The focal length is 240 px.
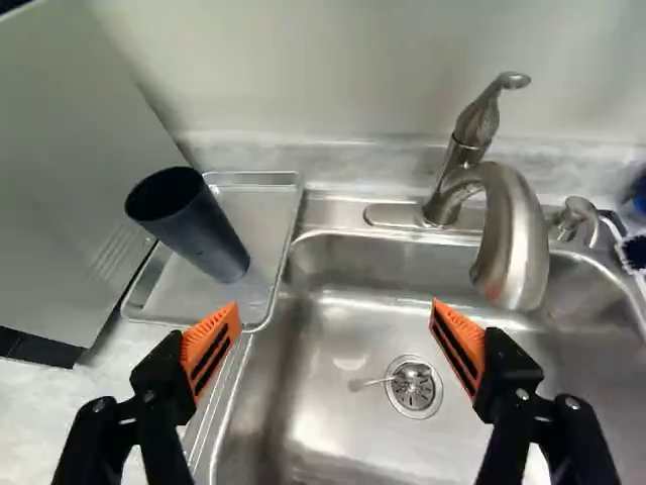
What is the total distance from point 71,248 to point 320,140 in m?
0.388

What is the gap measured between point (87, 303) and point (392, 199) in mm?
500

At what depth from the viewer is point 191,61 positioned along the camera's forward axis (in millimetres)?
375

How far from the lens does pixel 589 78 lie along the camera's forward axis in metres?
0.311

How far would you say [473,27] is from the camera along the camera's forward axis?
0.292m

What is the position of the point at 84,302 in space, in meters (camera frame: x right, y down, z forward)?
(-0.331, 0.065, 0.315)

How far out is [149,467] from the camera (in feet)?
0.261

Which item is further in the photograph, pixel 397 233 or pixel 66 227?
pixel 397 233

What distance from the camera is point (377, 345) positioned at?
53.0 centimetres

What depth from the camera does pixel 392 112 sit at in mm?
396

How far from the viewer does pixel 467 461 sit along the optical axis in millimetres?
418

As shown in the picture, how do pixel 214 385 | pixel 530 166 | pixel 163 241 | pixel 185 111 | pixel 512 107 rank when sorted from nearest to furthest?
pixel 163 241 < pixel 214 385 < pixel 512 107 < pixel 530 166 < pixel 185 111

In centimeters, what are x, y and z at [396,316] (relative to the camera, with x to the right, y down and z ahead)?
(14.5, 14.5, 55.2)

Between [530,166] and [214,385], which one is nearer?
[214,385]

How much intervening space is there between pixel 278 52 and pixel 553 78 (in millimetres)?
389

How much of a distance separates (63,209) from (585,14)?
2.167ft

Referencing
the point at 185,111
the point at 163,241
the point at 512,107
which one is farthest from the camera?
the point at 185,111

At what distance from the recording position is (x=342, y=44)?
33.0cm

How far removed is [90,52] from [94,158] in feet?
0.419

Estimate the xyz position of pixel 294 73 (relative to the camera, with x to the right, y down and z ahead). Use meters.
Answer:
(-0.059, -0.278, 0.370)

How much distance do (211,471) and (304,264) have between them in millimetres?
317

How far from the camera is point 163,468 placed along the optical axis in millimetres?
80

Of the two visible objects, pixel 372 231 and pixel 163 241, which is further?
pixel 372 231
